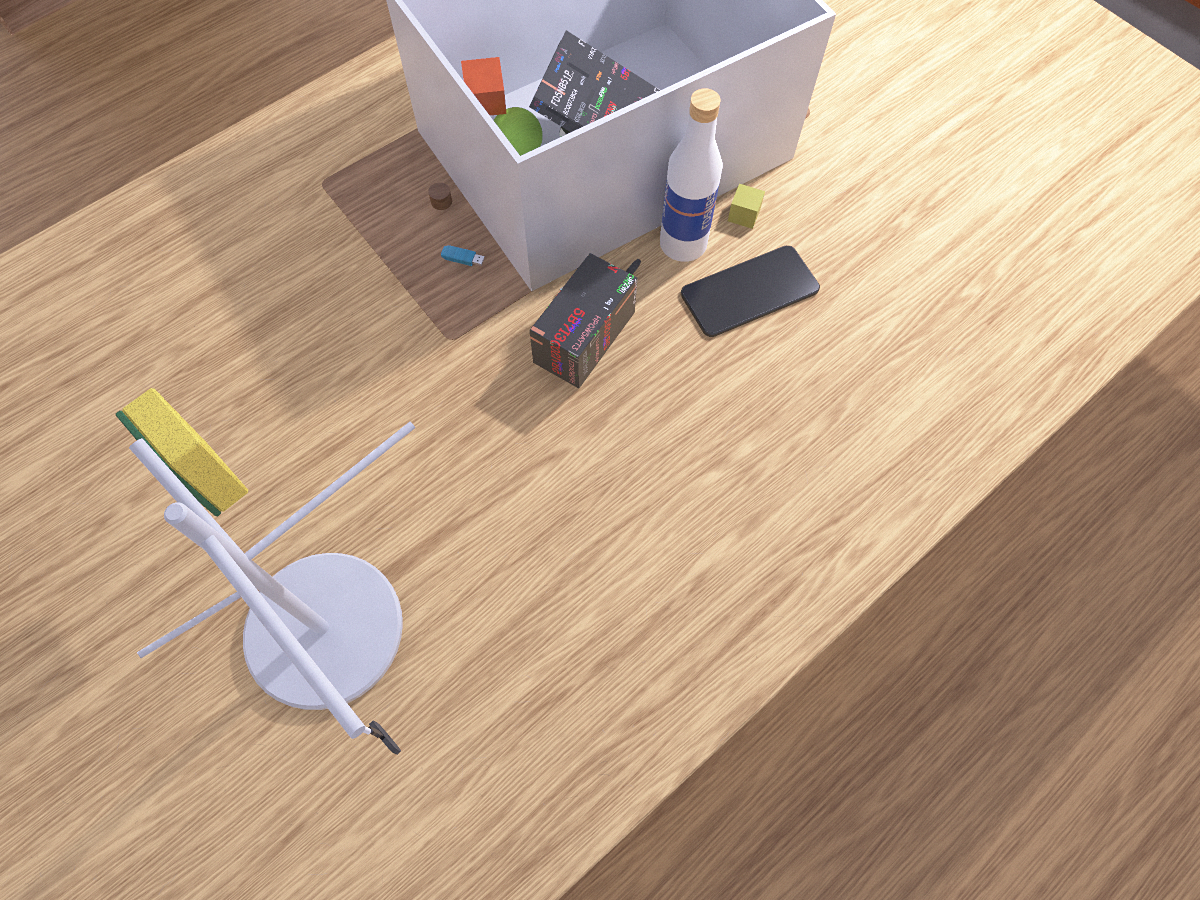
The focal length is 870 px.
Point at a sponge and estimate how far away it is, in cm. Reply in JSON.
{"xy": [182, 451], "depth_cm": 71.0}
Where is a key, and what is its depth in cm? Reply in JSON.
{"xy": [384, 736], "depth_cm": 61.2}
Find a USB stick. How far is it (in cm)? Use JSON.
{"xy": [461, 256], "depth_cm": 106.8}
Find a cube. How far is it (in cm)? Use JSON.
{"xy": [746, 206], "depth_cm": 107.5}
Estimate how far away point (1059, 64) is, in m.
1.23
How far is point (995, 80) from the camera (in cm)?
121.1
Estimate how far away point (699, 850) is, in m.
1.42
